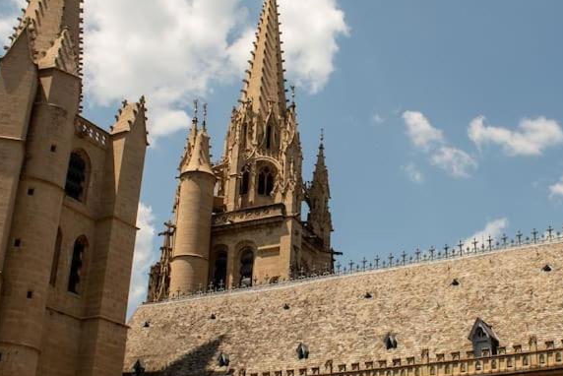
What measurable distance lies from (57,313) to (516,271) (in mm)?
17767

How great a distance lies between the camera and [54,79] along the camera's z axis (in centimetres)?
3584

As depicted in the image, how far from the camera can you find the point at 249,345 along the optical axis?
3802 cm

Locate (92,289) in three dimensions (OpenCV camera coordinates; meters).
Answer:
(-7.42, 4.01, 36.07)

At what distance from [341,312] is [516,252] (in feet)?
25.4

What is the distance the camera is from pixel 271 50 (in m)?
64.6

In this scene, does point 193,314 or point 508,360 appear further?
point 193,314

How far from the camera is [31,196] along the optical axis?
3380 cm

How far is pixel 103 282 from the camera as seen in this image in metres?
36.0

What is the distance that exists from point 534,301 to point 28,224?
1871cm

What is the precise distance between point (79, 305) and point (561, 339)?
18337 mm

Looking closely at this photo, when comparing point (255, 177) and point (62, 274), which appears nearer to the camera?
point (62, 274)

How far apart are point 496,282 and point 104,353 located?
50.6 feet

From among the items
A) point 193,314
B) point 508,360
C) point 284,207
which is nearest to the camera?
point 508,360

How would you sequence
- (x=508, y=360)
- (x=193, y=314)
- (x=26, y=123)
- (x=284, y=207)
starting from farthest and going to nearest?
1. (x=284, y=207)
2. (x=193, y=314)
3. (x=26, y=123)
4. (x=508, y=360)

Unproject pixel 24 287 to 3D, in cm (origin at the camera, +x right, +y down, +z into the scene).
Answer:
(-901, 352, 3246)

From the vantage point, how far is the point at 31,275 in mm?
32772

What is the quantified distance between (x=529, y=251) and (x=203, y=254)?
2348cm

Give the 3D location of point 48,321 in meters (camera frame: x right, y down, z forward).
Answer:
(-8.53, 4.92, 33.86)

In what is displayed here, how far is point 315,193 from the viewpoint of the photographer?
61.7 m

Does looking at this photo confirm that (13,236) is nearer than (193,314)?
Yes

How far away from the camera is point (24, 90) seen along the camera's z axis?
34.6m

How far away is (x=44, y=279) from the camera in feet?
109
